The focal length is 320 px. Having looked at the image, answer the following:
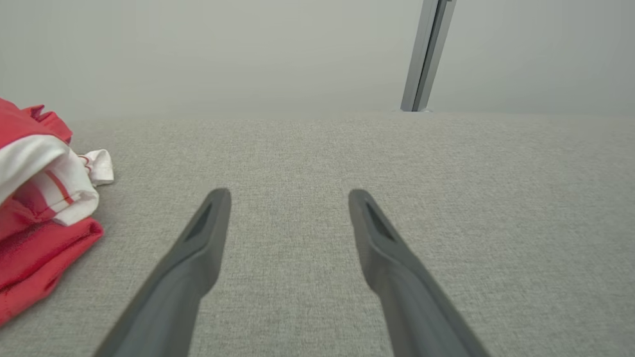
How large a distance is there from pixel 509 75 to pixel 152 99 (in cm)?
80.8

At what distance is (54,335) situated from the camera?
6.42 inches

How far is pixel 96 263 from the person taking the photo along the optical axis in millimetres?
201

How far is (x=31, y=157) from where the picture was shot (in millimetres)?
163

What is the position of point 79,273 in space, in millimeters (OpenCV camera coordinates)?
(-156, 62, 194)

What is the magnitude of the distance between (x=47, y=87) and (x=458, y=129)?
84.3 cm

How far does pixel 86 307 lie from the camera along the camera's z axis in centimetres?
17.7

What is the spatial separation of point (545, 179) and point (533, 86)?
0.566 m

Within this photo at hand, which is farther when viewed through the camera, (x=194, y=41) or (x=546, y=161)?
(x=194, y=41)

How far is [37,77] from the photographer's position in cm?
64.9

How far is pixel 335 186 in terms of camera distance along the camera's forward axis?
0.273m

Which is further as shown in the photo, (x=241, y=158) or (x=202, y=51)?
(x=202, y=51)

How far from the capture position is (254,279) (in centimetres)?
19.7

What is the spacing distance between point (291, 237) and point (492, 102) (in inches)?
28.31

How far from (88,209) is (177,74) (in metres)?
0.537

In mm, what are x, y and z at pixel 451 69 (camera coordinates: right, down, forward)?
(295, -241, 706)

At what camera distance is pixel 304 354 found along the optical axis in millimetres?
164

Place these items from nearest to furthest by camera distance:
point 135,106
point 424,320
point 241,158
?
point 424,320, point 241,158, point 135,106

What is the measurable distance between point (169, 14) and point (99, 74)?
0.714ft

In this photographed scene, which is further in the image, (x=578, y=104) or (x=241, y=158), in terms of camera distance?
(x=578, y=104)

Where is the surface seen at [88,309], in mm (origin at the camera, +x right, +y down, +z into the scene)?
(-135, 78, 176)

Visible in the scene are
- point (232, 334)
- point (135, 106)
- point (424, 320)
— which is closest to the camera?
point (424, 320)

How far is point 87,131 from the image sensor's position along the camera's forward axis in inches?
14.59
